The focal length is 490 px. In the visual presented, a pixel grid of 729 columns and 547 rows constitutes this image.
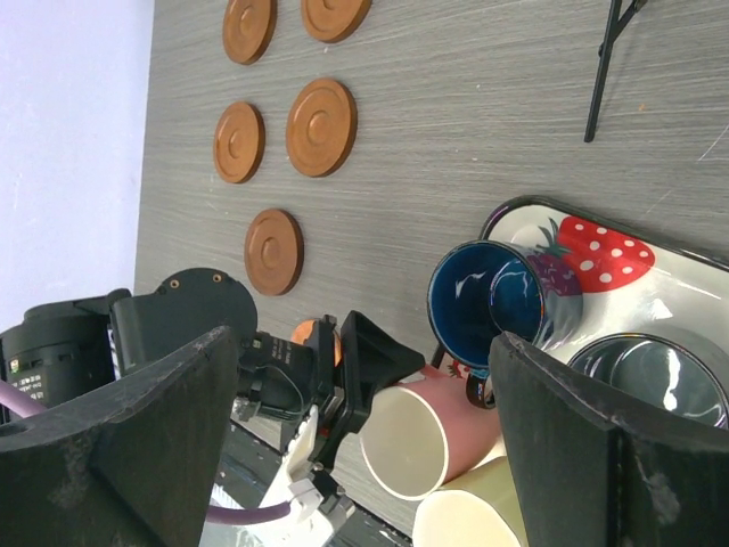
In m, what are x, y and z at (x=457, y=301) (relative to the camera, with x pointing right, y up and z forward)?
(0.072, -0.022, 0.378)

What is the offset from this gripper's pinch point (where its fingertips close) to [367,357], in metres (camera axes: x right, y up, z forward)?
(0.003, -0.043, 0.219)

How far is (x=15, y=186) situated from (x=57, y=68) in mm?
209

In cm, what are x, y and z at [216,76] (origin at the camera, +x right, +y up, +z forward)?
(-21.5, 28.7, 72.4)

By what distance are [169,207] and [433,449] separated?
0.64 metres

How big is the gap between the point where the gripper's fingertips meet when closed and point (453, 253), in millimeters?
211

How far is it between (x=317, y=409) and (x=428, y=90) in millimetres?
318

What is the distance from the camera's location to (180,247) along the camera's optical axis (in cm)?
79.8

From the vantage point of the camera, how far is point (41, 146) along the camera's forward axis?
83.8 centimetres

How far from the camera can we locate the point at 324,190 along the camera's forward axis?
1.865ft

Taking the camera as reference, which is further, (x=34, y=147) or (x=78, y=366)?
(x=34, y=147)

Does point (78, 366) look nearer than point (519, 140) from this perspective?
Yes

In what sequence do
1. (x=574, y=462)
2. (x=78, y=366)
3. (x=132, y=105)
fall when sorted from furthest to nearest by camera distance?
1. (x=132, y=105)
2. (x=78, y=366)
3. (x=574, y=462)

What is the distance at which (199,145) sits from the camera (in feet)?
2.48

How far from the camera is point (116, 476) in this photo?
7.9 centimetres

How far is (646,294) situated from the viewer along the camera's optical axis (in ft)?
1.12

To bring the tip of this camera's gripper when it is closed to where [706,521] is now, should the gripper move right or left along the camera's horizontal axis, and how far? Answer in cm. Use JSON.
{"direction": "right", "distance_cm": 3.9}

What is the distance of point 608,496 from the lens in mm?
74

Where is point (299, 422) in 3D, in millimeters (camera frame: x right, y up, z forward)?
(-43, -98, 325)

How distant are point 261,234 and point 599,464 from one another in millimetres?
588

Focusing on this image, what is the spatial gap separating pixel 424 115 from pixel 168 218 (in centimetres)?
52.4

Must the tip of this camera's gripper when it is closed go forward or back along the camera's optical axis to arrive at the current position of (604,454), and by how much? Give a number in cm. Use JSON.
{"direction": "back", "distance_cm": 7.4}

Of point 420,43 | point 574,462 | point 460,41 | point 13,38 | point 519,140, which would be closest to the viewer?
point 574,462

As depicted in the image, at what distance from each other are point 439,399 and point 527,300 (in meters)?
0.12

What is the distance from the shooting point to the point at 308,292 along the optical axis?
1.928 ft

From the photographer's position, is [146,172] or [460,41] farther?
[146,172]

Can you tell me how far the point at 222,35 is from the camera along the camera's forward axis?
2.343 ft
